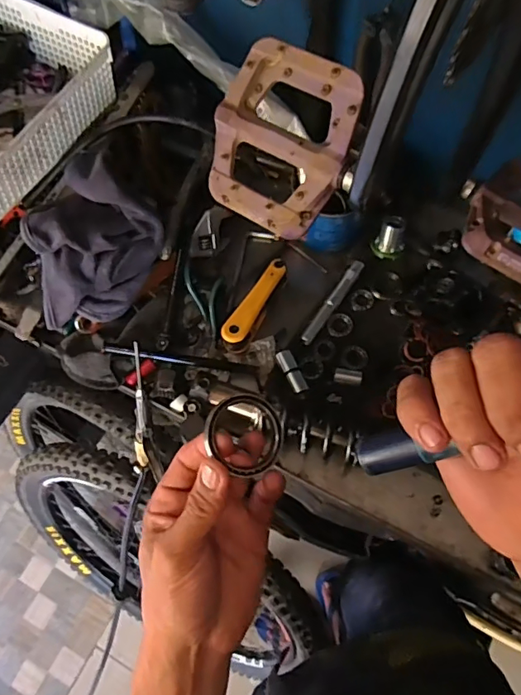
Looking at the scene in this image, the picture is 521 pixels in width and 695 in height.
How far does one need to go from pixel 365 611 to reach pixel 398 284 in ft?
1.416

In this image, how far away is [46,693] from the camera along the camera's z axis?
1233 mm

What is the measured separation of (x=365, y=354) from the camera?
0.623 metres

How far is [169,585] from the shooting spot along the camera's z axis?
299 millimetres

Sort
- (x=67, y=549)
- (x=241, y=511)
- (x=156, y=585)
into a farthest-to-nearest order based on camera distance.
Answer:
(x=67, y=549), (x=241, y=511), (x=156, y=585)

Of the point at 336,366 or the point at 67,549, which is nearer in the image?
the point at 336,366

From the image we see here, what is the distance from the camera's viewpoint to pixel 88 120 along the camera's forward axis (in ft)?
2.116

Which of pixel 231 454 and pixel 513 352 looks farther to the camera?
pixel 231 454

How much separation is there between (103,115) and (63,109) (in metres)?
0.065

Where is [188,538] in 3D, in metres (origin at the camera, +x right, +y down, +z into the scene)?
(-0.043, 0.112, 0.300)

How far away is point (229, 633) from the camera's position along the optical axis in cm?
31.7

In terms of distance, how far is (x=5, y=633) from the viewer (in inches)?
50.40

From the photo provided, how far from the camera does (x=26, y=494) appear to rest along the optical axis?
41.24 inches

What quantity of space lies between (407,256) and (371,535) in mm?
421

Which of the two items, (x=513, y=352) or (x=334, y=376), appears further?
(x=334, y=376)

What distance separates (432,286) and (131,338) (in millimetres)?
377

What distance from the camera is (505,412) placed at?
204 mm

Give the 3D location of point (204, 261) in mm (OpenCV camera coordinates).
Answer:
(-74, -115, 678)

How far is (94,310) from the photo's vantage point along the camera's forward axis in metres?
0.589

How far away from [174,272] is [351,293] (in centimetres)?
22.6

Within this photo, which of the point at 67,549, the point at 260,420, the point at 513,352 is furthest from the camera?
the point at 67,549

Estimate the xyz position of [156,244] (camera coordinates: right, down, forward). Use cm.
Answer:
(-11.9, -11.8, 58.2)

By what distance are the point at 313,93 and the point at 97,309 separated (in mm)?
362
